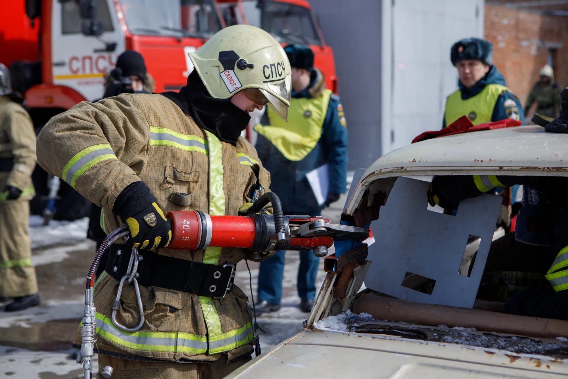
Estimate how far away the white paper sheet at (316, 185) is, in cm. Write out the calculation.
Endpoints: (320, 166), (320, 206)
True size ≈ 28.7 cm
Size in the image = 206 - 166 = 40 px
Focal length ≈ 610 px
Depth = focal length × true size / size in the image = 610 × 28.7 / 40 = 437.7 cm
